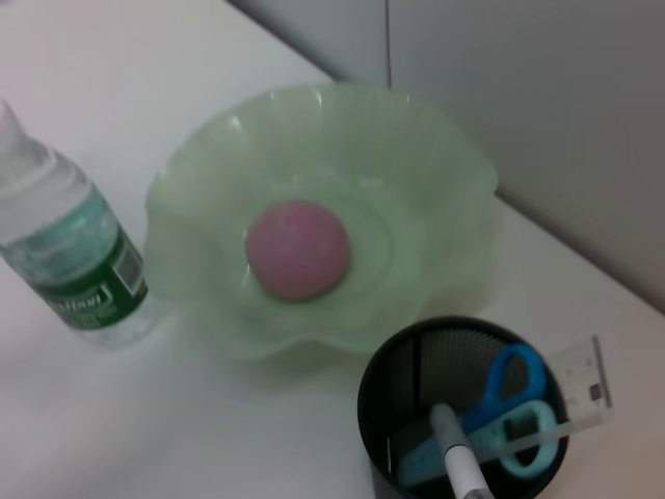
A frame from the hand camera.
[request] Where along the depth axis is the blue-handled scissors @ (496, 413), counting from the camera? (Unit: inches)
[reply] 10.3 inches or so.
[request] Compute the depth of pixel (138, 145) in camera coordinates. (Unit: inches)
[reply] Maybe 20.4 inches.
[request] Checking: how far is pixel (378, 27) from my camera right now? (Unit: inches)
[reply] Around 17.9 inches.
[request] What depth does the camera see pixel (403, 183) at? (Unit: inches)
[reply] The camera is 17.6 inches from pixel (403, 183).
